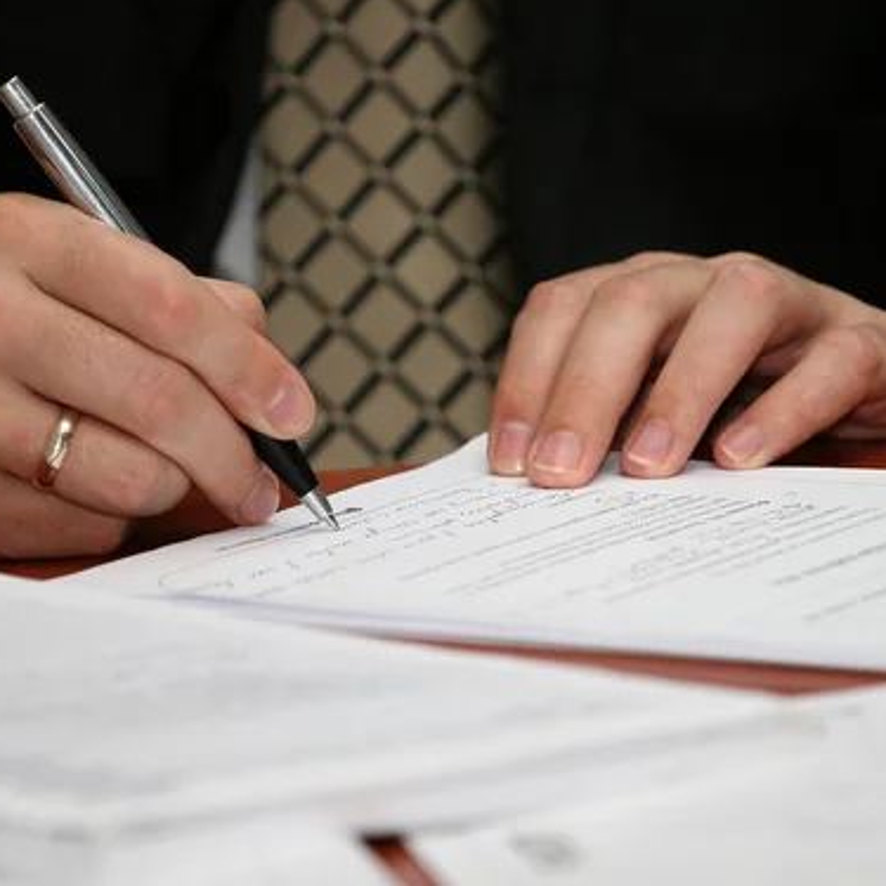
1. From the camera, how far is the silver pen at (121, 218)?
Approximately 51.2 cm
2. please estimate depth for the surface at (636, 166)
Approximately 90.0 cm
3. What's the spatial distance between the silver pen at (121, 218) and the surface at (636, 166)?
Approximately 41.5 cm
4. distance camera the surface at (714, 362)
Approximately 56.6 cm
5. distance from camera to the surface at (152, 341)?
Approximately 47.5 cm
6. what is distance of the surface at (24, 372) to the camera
Approximately 48.4 cm
